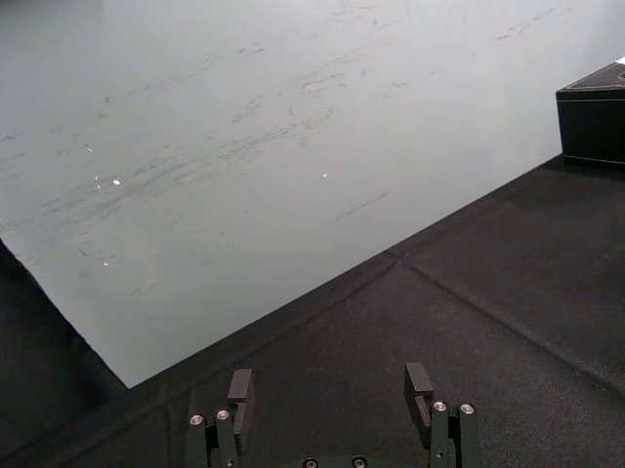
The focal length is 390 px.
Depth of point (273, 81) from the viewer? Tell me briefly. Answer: 61.8 cm.
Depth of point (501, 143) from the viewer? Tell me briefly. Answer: 78.7 cm.
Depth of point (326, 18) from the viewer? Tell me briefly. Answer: 61.3 cm.
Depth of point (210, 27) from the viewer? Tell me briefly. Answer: 58.2 cm.
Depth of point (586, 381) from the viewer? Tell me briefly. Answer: 26.1 cm.
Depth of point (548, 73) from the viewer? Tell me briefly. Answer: 76.7 cm.
